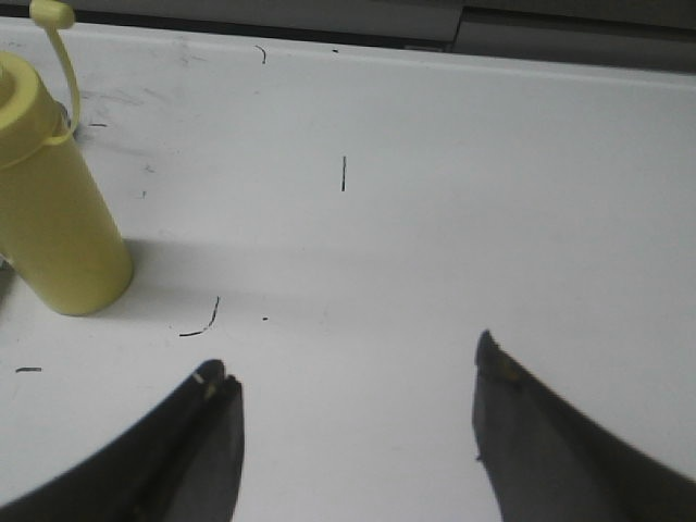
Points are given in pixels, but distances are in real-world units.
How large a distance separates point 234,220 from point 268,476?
188 millimetres

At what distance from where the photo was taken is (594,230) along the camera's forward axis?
436mm

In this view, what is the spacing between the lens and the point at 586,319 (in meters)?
0.392

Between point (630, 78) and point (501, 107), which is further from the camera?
point (630, 78)

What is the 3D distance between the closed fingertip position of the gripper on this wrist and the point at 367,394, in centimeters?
24.1

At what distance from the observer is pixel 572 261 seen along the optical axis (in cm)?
41.8

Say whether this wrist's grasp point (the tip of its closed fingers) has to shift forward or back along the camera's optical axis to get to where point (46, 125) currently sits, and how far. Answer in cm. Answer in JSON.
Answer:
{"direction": "forward", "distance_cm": 13.1}

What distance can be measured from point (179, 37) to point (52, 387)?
0.343 meters

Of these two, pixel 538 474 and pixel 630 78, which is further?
pixel 630 78

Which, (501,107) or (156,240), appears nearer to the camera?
(156,240)

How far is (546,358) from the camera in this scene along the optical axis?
37.3 cm

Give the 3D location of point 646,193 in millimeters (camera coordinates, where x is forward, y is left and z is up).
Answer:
(463, -259, 47)

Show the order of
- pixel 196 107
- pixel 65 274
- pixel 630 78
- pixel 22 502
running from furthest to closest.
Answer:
pixel 630 78 → pixel 196 107 → pixel 65 274 → pixel 22 502

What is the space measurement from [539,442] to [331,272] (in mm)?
319

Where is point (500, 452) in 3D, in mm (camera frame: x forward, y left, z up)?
(98, -28, -37)

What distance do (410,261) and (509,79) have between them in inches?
9.45

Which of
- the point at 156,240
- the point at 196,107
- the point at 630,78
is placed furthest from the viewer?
the point at 630,78

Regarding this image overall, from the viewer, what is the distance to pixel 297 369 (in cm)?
35.4

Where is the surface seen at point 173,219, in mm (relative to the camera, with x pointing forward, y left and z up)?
(409, 131, 22)

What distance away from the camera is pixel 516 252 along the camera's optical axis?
418mm

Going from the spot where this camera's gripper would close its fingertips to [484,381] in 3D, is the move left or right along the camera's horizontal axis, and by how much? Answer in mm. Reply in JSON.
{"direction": "right", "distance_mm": 24}

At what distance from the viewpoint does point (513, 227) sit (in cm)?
43.1

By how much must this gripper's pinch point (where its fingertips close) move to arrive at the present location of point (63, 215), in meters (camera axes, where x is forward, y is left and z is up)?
(0.168, 0.151, 0.049)

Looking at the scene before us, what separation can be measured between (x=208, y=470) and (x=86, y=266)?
269mm

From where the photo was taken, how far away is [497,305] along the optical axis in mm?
392

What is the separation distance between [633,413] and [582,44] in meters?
0.362

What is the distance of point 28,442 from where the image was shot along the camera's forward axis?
0.318 metres
